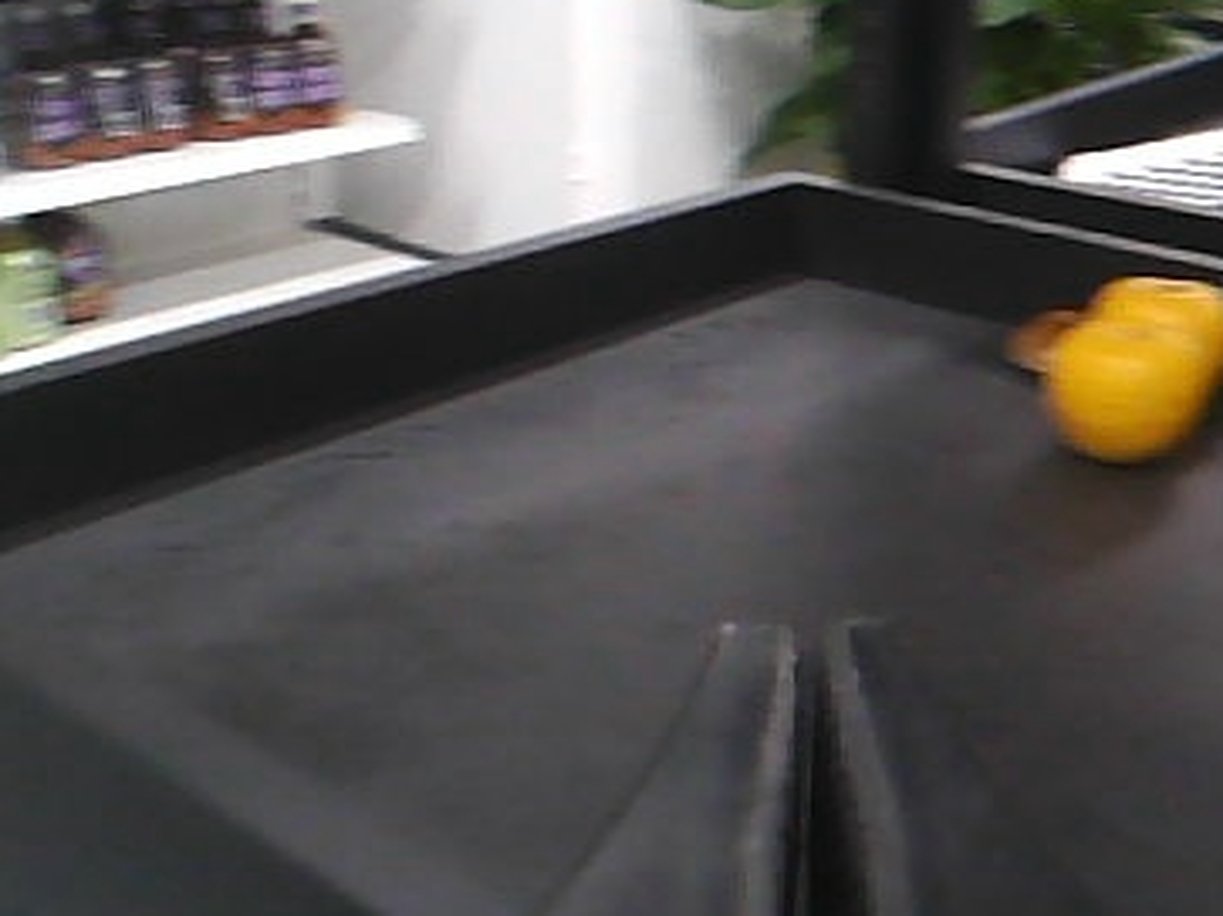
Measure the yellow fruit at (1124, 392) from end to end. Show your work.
True span ≈ 8.9 cm
Endpoints: (1045, 392), (1211, 392)
Span in pixels = 1211 - 1045 = 166 px
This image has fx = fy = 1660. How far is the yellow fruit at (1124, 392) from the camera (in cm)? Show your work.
Depth = focal length × true span / span in pixels = 1660 × 8.9 / 166 = 89.0 cm
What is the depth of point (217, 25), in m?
2.710
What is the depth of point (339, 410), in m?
0.907
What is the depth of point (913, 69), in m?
1.185
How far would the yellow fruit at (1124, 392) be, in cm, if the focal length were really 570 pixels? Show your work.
Depth = focal length × true span / span in pixels = 570 × 8.9 / 166 = 30.6 cm
